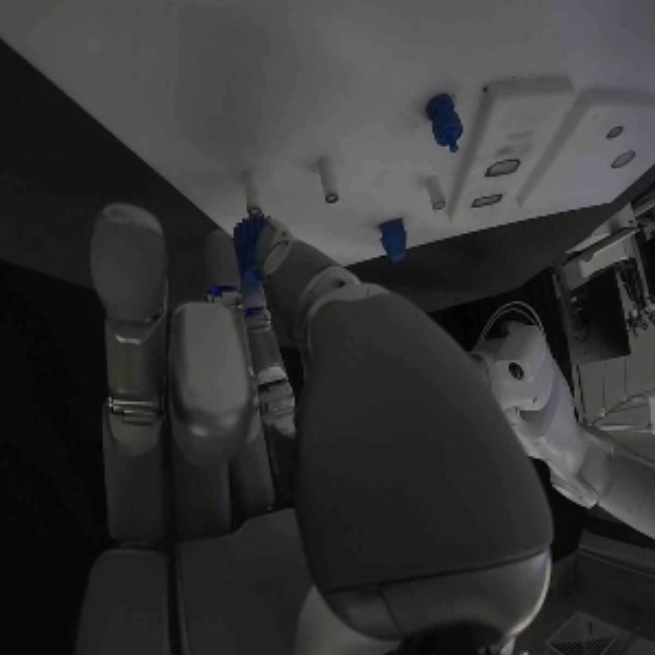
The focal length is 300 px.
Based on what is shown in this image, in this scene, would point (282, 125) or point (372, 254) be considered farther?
point (372, 254)

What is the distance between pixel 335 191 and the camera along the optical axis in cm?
14.1

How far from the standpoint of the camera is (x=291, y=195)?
16.7 centimetres

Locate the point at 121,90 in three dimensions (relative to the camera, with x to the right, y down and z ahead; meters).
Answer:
(-0.075, -0.070, 0.078)

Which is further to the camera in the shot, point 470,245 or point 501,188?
point 470,245

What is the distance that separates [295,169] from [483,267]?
1.123 ft

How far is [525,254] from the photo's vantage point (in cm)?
36.9

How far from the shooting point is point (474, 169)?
0.513ft

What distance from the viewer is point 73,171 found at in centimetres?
10.0

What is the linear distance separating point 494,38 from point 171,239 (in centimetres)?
20.2

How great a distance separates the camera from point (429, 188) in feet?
0.585

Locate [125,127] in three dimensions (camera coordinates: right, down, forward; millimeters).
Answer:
(-82, -66, 92)

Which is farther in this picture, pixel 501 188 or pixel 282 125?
pixel 501 188

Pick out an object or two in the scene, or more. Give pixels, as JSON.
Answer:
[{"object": "small blue peg", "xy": [254, 243]}]

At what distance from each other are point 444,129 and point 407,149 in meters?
0.034

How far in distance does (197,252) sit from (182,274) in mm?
38

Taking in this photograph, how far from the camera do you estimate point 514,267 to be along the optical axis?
426 millimetres

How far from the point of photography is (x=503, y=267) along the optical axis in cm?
40.7
